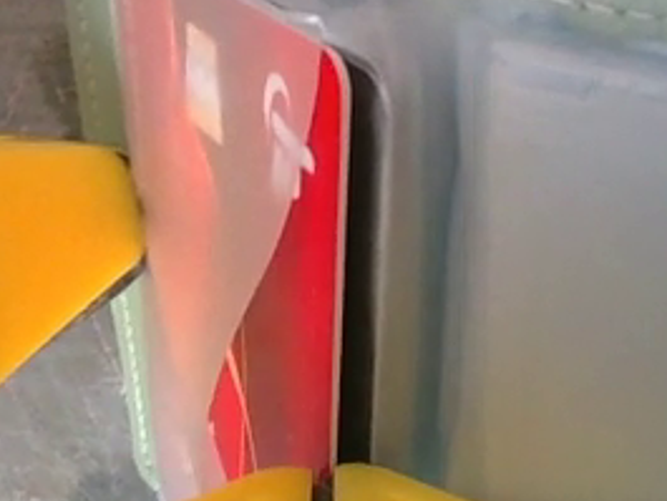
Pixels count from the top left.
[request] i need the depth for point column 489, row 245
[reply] The depth is 4.0 inches.
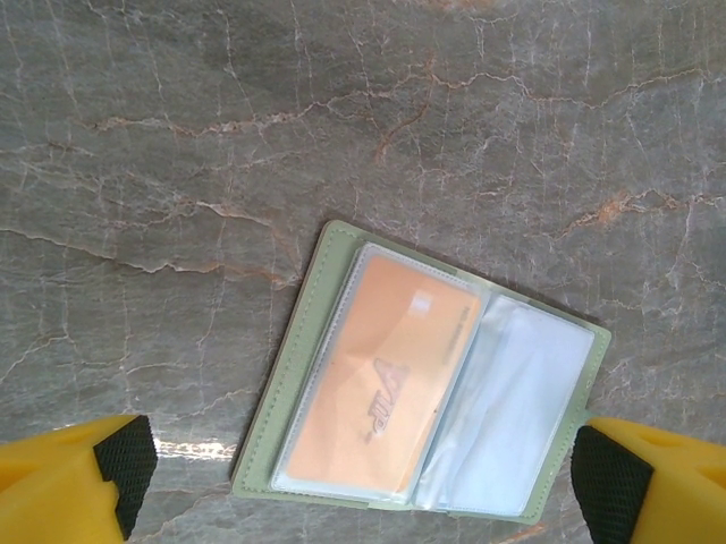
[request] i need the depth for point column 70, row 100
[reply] The depth is 4.8 inches.
